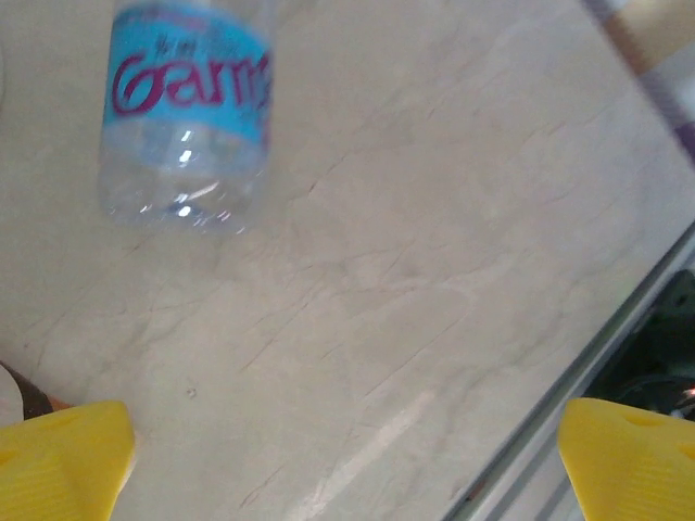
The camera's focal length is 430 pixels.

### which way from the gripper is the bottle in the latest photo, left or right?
left

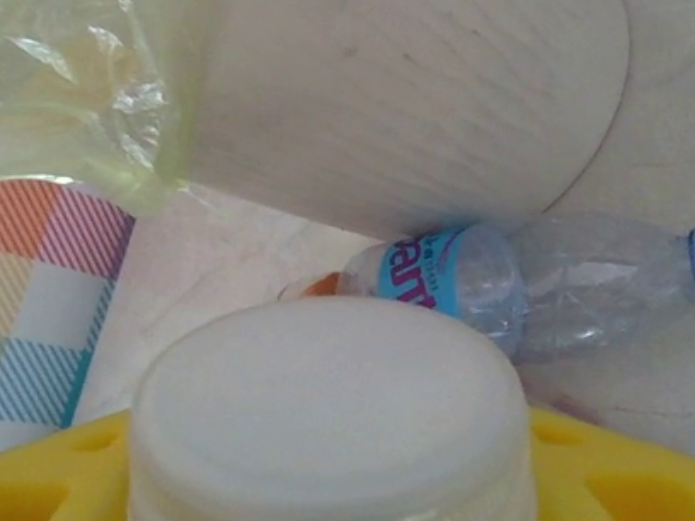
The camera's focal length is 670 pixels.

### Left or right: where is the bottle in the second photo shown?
right

